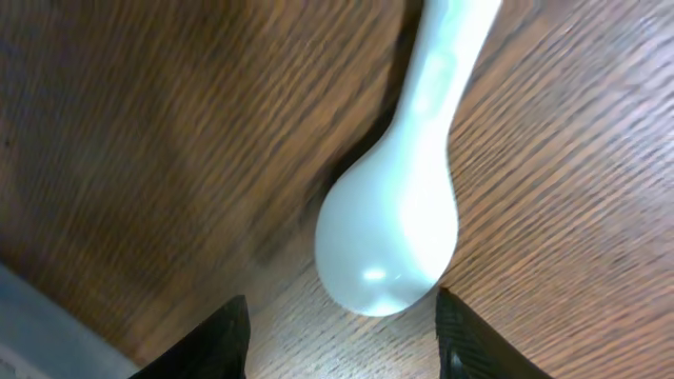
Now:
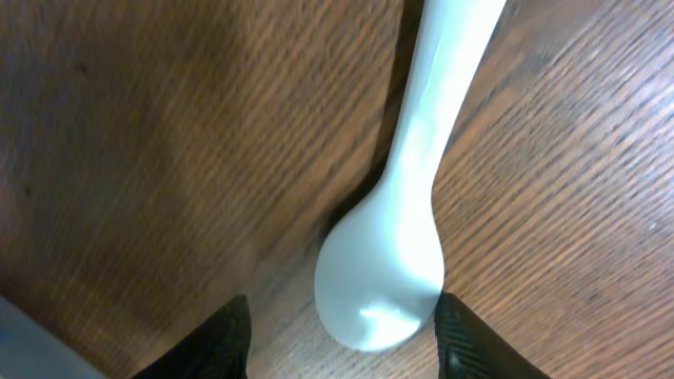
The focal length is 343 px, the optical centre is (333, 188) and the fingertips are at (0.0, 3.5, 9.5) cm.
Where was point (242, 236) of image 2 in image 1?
[238, 190]
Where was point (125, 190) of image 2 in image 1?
[112, 140]
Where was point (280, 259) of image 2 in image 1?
[279, 216]
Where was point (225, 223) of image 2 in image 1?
[220, 177]
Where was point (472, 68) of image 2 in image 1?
out of view
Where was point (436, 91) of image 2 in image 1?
[457, 20]
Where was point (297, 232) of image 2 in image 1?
[297, 186]
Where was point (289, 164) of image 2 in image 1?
[288, 110]
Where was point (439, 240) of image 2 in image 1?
[453, 196]
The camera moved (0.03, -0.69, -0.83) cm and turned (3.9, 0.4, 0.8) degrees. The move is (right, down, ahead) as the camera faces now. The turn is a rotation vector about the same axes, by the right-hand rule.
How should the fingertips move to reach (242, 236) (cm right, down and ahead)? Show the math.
In image 1: (238, 190)
Lens distortion: small
Without the rotation = (238, 190) rotated by (-3.9, -0.4, -0.8) degrees = (235, 215)
Parallax in y = 215 - 236 = -21 px
Pixels from centre = 215 - 188 = 27 px
Depth = (focal length * move down - pixels from centre * move ahead) / parallax = (343 * (-0.69) - 27 * (-0.83)) / (-21) = (-236.67 - (-22.41)) / (-21) = -214.26 / (-21) = 10.2 cm
Right of the camera = (x - centre x) * depth / focal length = (242 - 333) * 10.2 / 343 = -2.7 cm
Down from the camera = (y - centre y) * depth / focal length = (236 - 188) * 10.2 / 343 = 1.4 cm
From the fingertips = (right, down, depth) - fingertips = (-2.7, 1.4, 10.2) - (0.0, 3.5, 9.5) = (-2.7, -2.1, 0.7) cm
Between the fingers? maybe
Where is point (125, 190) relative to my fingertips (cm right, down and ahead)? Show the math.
In image 1: (112, 140)
Lens distortion: small
Without the rotation = (112, 140) rotated by (-3.9, -0.4, -0.8) degrees = (110, 167)
Parallax in y = 167 - 190 = -23 px
Pixels from centre = 167 - 188 = -21 px
Depth = (focal length * move down - pixels from centre * move ahead) / parallax = (343 * (-0.69) - (-21) * (-0.83)) / (-23) = (-236.67 - 17.43) / (-23) = -254.1 / (-23) = 11.0 cm
Right of the camera = (x - centre x) * depth / focal length = (125 - 333) * 11.0 / 343 = -6.7 cm
Down from the camera = (y - centre y) * depth / focal length = (190 - 188) * 11.0 / 343 = 0.1 cm
From the fingertips = (right, down, depth) - fingertips = (-6.7, 0.1, 11.0) - (0.0, 3.5, 9.5) = (-6.7, -3.4, 1.5) cm
Between the fingers? no
